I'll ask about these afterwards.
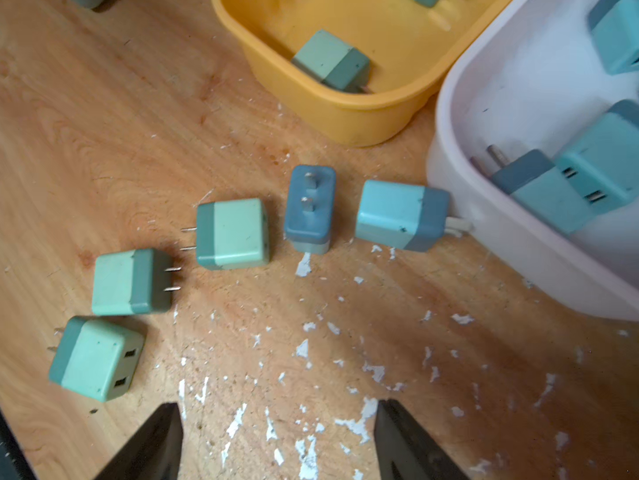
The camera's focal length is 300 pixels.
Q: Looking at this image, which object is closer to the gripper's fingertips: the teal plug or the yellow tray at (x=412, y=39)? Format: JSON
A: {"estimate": "teal plug"}
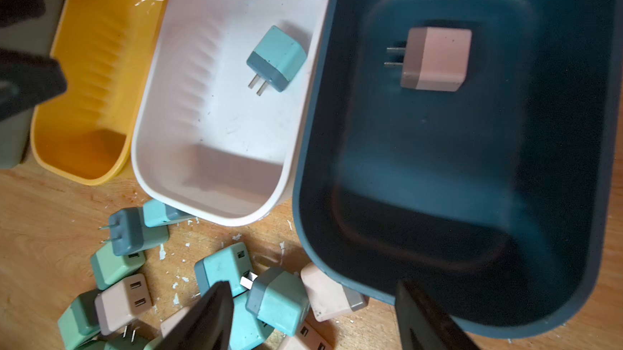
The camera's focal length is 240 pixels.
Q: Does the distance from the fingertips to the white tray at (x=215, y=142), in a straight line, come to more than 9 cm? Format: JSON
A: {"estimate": true}
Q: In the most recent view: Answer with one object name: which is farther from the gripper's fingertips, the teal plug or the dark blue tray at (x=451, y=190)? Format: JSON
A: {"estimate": "teal plug"}
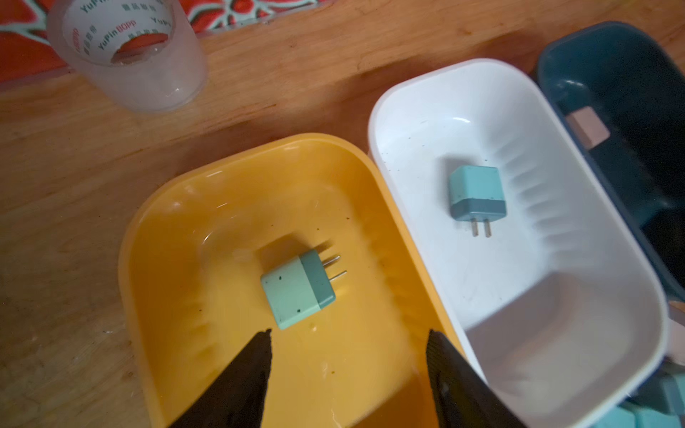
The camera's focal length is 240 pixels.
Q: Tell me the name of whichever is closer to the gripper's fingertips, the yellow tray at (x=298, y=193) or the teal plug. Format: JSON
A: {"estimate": "teal plug"}
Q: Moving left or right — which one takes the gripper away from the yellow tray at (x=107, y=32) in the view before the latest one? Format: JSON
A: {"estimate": "right"}
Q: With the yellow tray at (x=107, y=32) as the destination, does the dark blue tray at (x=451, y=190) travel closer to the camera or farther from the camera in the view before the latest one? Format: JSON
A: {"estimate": "farther"}
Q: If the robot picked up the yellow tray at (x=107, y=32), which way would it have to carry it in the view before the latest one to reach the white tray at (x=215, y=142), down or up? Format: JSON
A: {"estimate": "down"}
